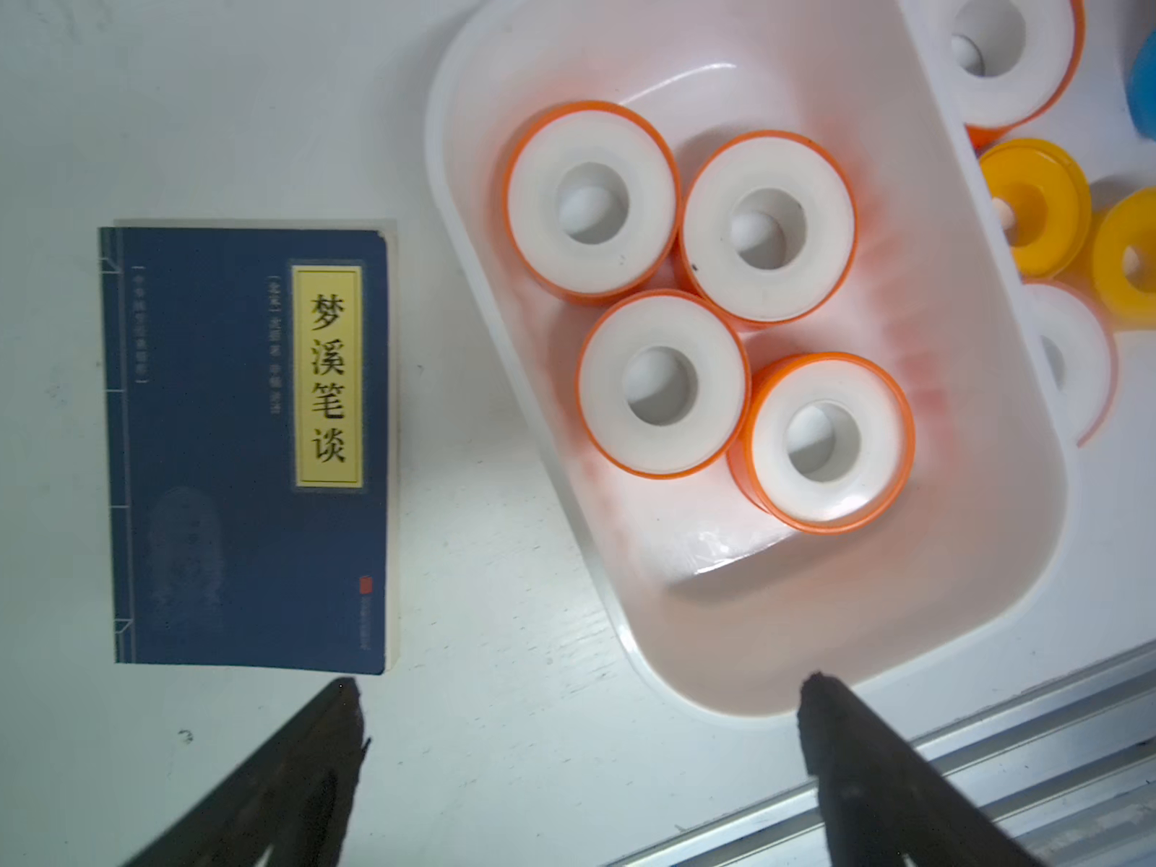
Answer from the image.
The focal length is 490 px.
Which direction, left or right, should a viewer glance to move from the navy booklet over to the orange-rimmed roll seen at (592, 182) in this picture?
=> Right.
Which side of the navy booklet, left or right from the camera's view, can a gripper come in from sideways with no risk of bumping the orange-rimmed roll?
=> Left.
